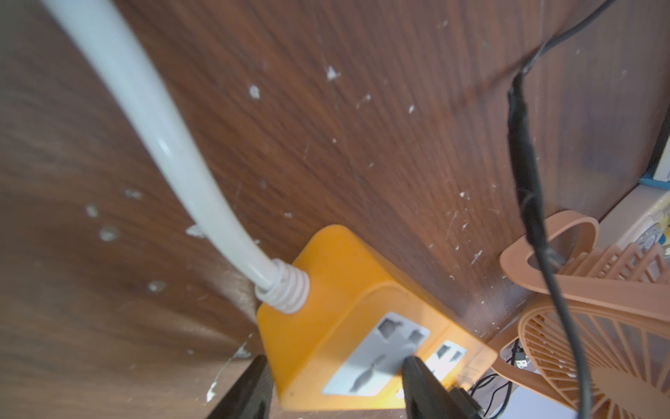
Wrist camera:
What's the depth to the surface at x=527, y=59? 0.098 meters
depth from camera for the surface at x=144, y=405 0.081 meters
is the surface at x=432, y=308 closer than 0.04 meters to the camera no
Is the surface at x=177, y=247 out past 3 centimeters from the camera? yes
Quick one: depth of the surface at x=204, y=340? 0.082 meters
